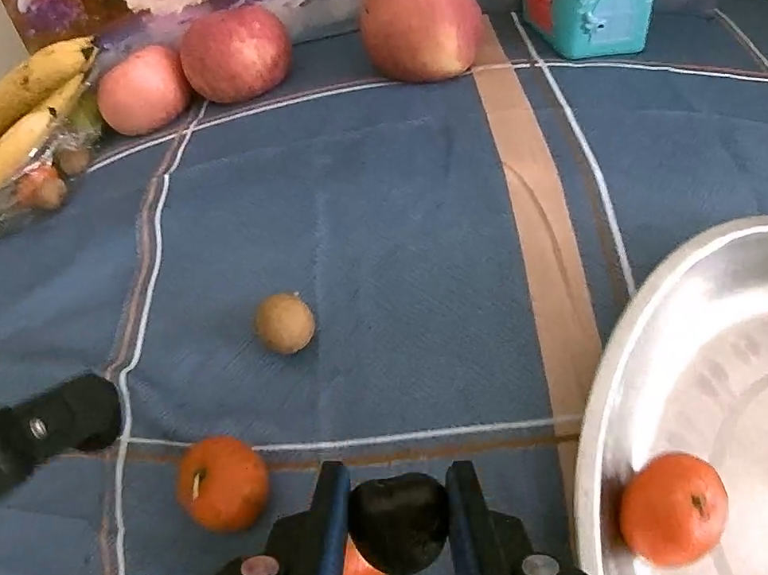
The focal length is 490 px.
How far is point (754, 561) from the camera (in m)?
0.144
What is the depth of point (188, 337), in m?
0.233
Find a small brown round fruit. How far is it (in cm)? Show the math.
Position in the image: (285, 323)
Opposite edges: (262, 301), (306, 345)
Apparent span = sqrt((306 - 262)**2 + (345 - 301)**2) = 62 px
Actual span ~ 2.7 cm
Depth = focal length * actual span / apparent span = 490 * 2.7 / 62 = 21.3 cm
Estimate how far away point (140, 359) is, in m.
0.233
